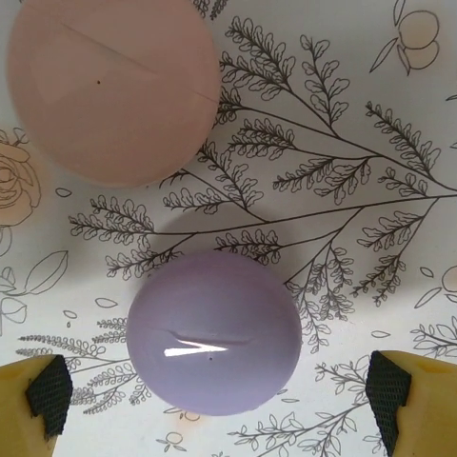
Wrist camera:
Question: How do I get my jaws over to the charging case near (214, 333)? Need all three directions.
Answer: 0.0 inches to the left, 0.2 inches up, 0.4 inches forward.

